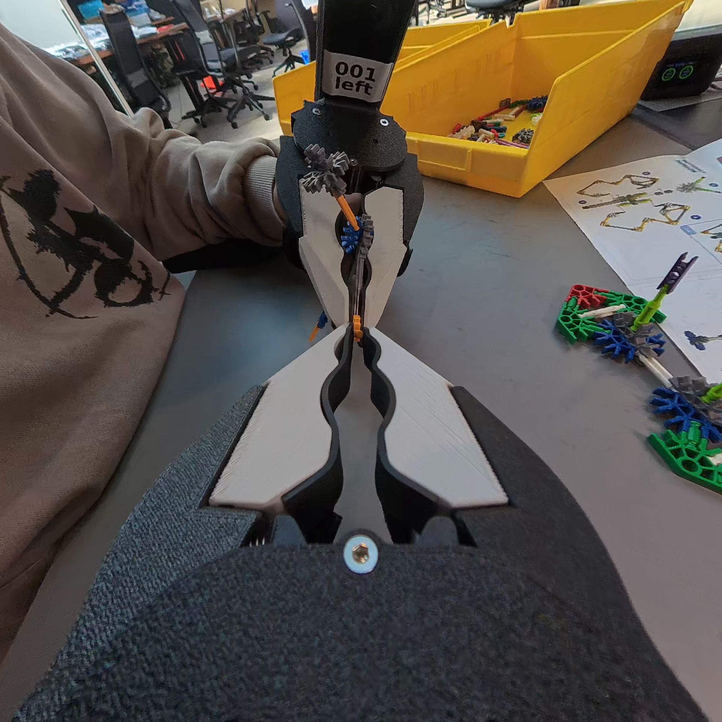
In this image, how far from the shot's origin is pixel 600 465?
16.6cm

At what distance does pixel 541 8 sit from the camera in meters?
2.969

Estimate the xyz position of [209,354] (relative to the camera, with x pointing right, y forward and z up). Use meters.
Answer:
(-0.138, 0.276, 0.006)

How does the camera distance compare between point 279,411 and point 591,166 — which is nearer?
point 279,411

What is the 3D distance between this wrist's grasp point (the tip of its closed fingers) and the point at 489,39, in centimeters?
54.9

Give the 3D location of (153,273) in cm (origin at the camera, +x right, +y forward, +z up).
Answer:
(-19.7, 28.7, 8.3)

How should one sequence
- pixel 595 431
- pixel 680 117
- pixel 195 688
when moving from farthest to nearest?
pixel 680 117 → pixel 595 431 → pixel 195 688

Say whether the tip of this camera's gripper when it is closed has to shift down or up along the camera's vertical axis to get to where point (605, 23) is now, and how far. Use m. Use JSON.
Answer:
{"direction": "up", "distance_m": 0.416}

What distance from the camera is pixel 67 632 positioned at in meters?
0.164

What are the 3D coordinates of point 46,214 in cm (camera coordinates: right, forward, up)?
(-22.3, 21.5, 10.4)

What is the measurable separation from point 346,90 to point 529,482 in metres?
0.234

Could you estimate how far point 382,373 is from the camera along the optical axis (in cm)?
10.2

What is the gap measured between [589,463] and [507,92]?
0.607 meters

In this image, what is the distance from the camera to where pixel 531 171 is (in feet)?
1.025

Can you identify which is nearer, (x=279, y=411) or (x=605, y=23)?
(x=279, y=411)

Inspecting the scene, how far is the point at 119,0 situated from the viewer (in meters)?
4.159

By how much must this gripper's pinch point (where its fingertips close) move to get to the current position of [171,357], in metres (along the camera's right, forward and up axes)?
(-0.177, 0.130, -0.011)

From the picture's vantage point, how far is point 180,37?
333.9 centimetres

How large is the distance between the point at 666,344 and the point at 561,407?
8.8 centimetres

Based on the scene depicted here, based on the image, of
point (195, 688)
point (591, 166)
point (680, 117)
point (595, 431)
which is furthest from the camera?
point (680, 117)

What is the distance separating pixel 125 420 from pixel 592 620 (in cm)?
27.8

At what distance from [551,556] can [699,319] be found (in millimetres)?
256

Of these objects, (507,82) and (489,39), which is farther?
(507,82)

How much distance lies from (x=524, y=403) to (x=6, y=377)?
310 mm

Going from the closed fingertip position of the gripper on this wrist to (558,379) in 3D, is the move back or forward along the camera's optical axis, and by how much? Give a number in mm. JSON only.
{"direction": "forward", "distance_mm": 47}

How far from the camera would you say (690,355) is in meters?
0.194

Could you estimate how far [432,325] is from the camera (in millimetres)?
249
